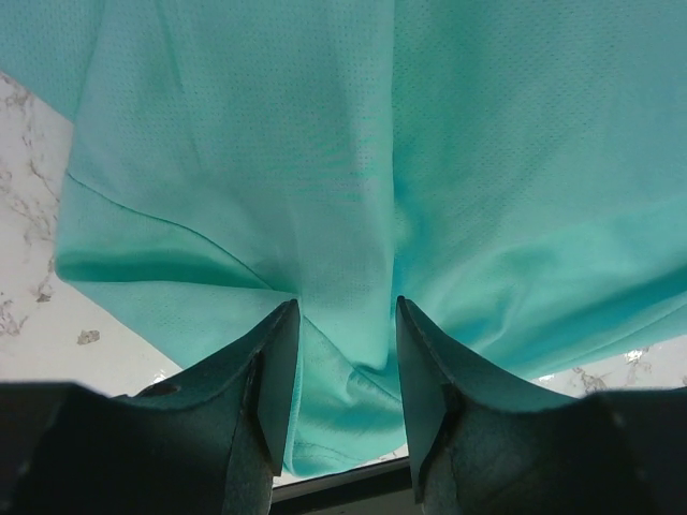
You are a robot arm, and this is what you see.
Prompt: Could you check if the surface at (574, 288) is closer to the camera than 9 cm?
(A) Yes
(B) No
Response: B

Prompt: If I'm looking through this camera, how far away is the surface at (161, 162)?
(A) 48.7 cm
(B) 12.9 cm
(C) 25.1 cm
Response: B

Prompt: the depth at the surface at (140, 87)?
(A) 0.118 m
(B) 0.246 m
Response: A

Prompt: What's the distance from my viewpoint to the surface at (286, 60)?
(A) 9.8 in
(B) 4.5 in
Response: B

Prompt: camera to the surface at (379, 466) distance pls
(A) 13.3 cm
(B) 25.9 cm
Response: B

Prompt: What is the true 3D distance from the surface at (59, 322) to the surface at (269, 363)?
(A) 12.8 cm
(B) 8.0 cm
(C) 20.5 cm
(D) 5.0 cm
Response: A

